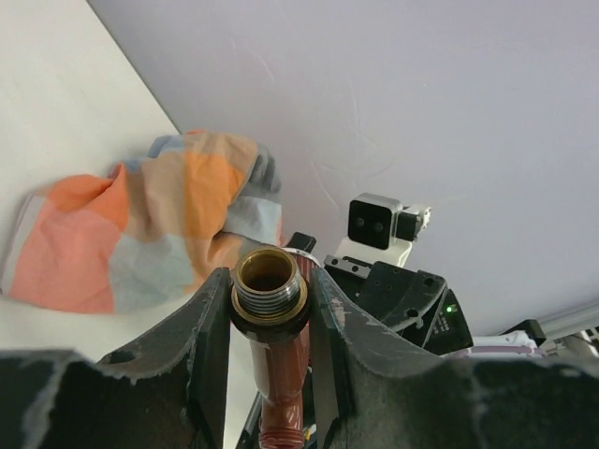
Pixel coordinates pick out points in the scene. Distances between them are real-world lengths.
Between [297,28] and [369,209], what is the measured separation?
1.410 feet

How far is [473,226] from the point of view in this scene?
0.729 m

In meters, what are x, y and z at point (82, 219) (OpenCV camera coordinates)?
(-0.210, -0.005, 0.379)

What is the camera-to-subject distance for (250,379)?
528mm

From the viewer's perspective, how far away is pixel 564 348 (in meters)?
0.949

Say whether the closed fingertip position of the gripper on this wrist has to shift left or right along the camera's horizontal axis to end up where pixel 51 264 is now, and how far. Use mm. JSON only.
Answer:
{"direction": "left", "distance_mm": 210}

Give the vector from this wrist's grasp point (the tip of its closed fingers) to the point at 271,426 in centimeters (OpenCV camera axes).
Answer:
(-0.2, 7.0, 2.8)

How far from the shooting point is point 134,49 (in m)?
0.716

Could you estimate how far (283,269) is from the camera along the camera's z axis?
13.6cm

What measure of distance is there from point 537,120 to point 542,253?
0.235 meters

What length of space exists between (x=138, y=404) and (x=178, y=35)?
76.1cm

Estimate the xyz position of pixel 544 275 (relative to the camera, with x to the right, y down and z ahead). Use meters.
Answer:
(0.436, 0.091, 0.743)

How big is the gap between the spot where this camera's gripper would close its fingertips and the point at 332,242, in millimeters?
646

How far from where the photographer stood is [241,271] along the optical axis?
131mm

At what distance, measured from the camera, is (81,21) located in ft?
1.905

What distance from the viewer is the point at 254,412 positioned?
50.0 centimetres

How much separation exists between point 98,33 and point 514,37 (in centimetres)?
62.5

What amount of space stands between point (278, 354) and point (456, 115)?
0.619 meters

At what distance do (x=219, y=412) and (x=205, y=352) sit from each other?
0.132 ft

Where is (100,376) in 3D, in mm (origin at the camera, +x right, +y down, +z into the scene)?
(-20, 15, 40)

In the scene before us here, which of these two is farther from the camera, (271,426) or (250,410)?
(250,410)

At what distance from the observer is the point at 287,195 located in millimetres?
770

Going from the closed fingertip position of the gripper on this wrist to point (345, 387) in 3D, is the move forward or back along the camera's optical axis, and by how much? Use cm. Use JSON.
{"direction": "back", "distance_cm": 6.5}

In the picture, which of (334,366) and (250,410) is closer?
(334,366)

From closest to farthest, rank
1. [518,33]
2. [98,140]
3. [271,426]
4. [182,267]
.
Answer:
1. [271,426]
2. [182,267]
3. [98,140]
4. [518,33]

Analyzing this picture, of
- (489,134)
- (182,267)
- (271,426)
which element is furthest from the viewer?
(489,134)

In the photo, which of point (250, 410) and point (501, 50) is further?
point (501, 50)
